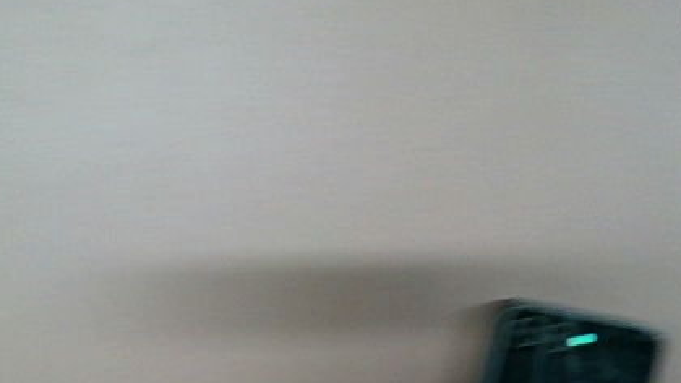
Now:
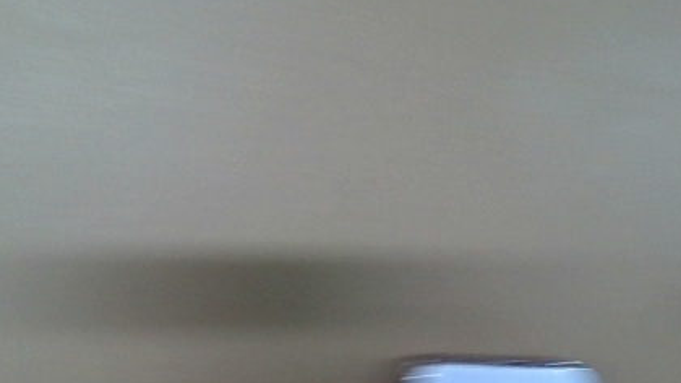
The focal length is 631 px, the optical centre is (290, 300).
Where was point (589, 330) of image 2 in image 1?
[663, 292]
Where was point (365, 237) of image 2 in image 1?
[417, 206]
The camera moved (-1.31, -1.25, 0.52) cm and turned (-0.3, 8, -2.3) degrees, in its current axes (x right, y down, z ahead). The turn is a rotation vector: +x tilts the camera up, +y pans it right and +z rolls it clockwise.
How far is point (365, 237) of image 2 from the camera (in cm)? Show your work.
Same point in image 1: (417, 206)
Lens distortion: small
Without the rotation = (417, 206) rotated by (0.3, -8, 2.3) degrees = (331, 208)
Shift in x = 331 − 365 = -34 px
Pixels from centre = 331 − 290 = 41 px
Depth = (focal length × move right − pixels from centre × move ahead) / shift = (631 × (-1.31) − 41 × 0.52) / (-34) = (-826.61 − 21.32) / (-34) = -847.93 / (-34) = 24.9 cm
